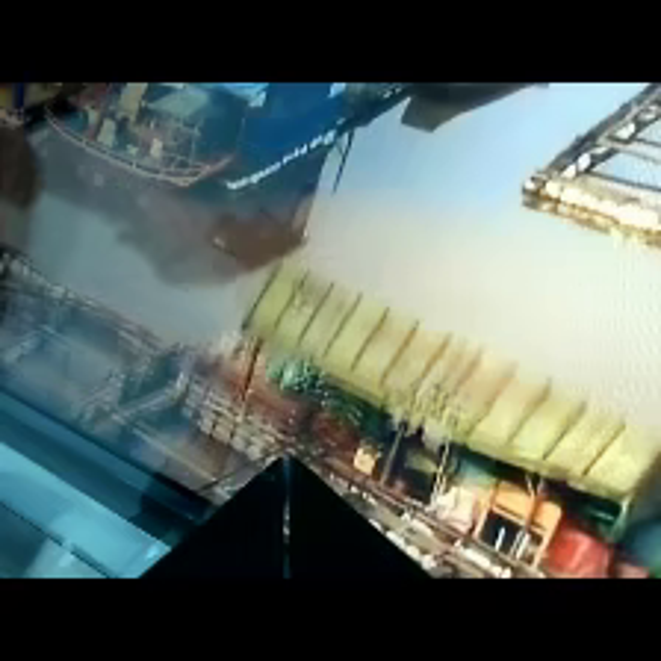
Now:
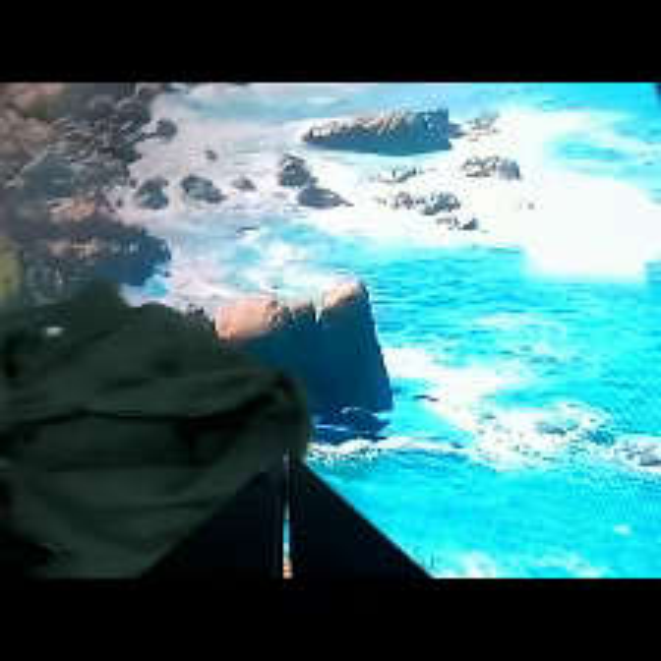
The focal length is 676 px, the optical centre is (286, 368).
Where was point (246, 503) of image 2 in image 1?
on the gripper
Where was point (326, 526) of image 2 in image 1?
on the gripper
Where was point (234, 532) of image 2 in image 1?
on the gripper
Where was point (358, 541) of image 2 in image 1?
on the gripper
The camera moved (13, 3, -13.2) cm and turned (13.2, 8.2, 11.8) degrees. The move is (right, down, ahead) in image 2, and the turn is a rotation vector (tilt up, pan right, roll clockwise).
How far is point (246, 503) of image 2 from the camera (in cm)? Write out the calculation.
Match in image 1: it moves with the camera, so can't triangulate
Depth by eye ≈ 15.9 cm
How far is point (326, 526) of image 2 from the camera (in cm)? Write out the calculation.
Match in image 1: it moves with the camera, so can't triangulate
Depth by eye ≈ 14.6 cm
